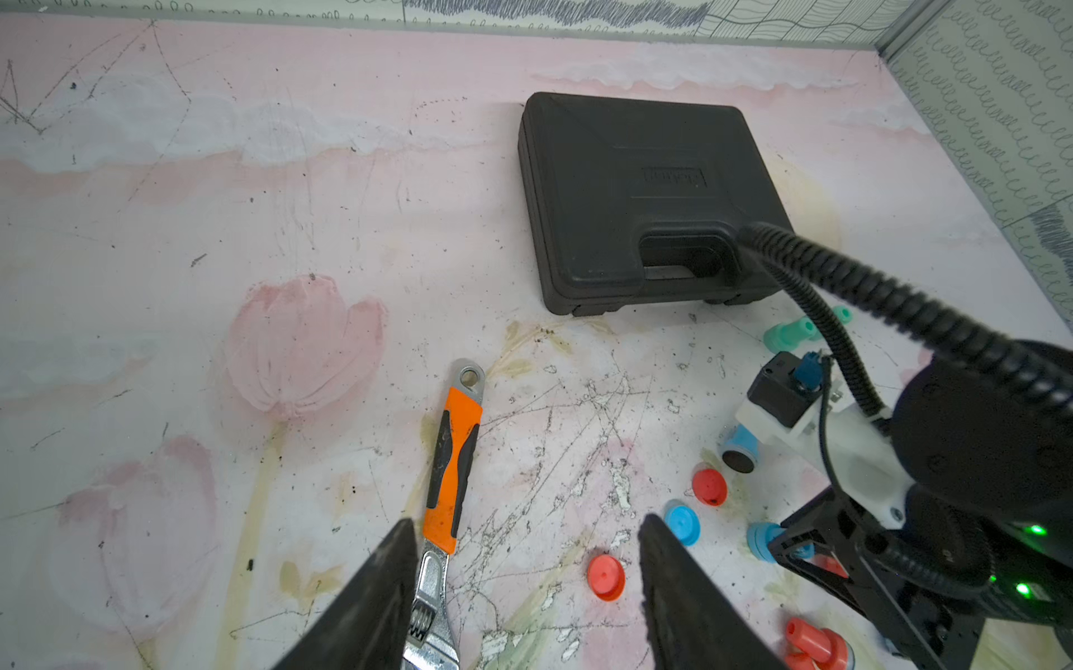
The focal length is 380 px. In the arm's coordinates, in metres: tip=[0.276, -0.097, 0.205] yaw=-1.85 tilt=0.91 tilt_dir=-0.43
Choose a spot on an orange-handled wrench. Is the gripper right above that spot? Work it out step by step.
Orange-handled wrench: at (454, 464)
Where the gripper would land: (478, 520)
Error right in the image ≈ -0.020 m
Error up in the image ≈ 0.033 m
Image right, in the arm's axes = (cos(yaw), sin(yaw)) = (cos(-1.85), sin(-1.85)) = (-0.276, -0.961)
Image up, in the arm's axes = (-sin(yaw), cos(yaw)) = (0.961, -0.276)
Move = error right × image right + error up × image up = -0.020 × (-0.276, -0.961) + 0.033 × (0.961, -0.276) = (0.037, 0.010) m
New position = tip + move = (0.276, -0.097) + (0.037, 0.010) = (0.313, -0.087) m
Length of the move = √(0.037² + 0.010²) = 0.038 m
Lined up (within 0.02 m)? 0.038 ≥ 0.02, so no
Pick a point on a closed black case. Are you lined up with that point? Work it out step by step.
Closed black case: at (632, 191)
Where the gripper would land: (478, 520)
Error right in the image ≈ 0.110 m
Error up in the image ≈ 0.232 m
Image right, in the arm's axes = (cos(yaw), sin(yaw)) = (cos(-1.85), sin(-1.85)) = (-0.276, -0.961)
Image up, in the arm's axes = (-sin(yaw), cos(yaw)) = (0.961, -0.276)
Move = error right × image right + error up × image up = 0.110 × (-0.276, -0.961) + 0.232 × (0.961, -0.276) = (0.193, -0.170) m
New position = tip + move = (0.276, -0.097) + (0.193, -0.170) = (0.469, -0.267) m
Length of the move = √(0.193² + (-0.170)²) = 0.257 m
Lined up (within 0.02 m)? 0.257 ≥ 0.02, so no
